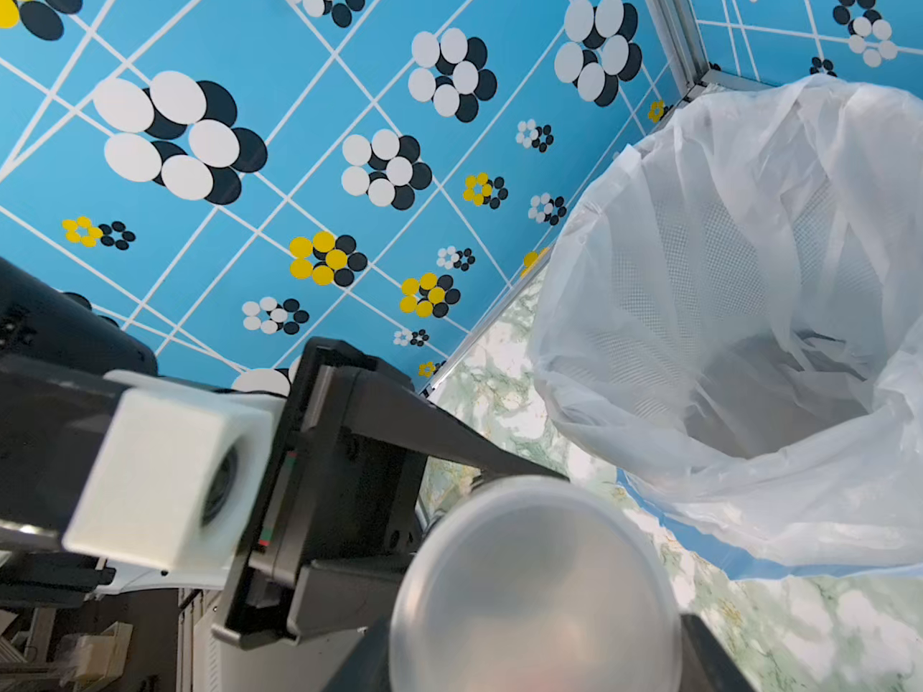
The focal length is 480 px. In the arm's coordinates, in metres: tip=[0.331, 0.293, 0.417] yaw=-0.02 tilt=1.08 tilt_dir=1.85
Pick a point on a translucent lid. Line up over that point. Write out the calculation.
Translucent lid: pixel (534, 640)
Going straight down, the gripper lands at: (523, 643)
Gap right in the image ≈ 0.004 m
Gap up in the image ≈ 0.000 m
Image right, in the arm's axes = (cos(yaw), sin(yaw)) = (cos(-0.02), sin(-0.02)) = (1.000, -0.020)
Image up, in the arm's axes = (-sin(yaw), cos(yaw)) = (0.020, 1.000)
Move = gap right × image right + gap up × image up = 0.004 × (1.000, -0.020) + 0.000 × (0.020, 1.000) = (0.004, 0.000) m
Target = tip + move = (0.331, 0.293) + (0.004, 0.000) = (0.335, 0.293) m
Length of the move = √(0.004² + 0.000²) = 0.004 m
Lined up already (within 0.02 m)? 0.004 < 0.02, so yes
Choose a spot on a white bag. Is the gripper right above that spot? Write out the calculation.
White bag: pixel (764, 359)
Going straight down, the gripper lands at: (523, 643)
Gap right in the image ≈ 0.060 m
Gap up in the image ≈ 0.247 m
Image right, in the arm's axes = (cos(yaw), sin(yaw)) = (cos(-0.02), sin(-0.02)) = (1.000, -0.020)
Image up, in the arm's axes = (-sin(yaw), cos(yaw)) = (0.020, 1.000)
Move = gap right × image right + gap up × image up = 0.060 × (1.000, -0.020) + 0.247 × (0.020, 1.000) = (0.065, 0.246) m
Target = tip + move = (0.331, 0.293) + (0.065, 0.246) = (0.396, 0.539) m
Length of the move = √(0.065² + 0.246²) = 0.254 m
Lined up (within 0.02 m)? 0.254 ≥ 0.02, so no
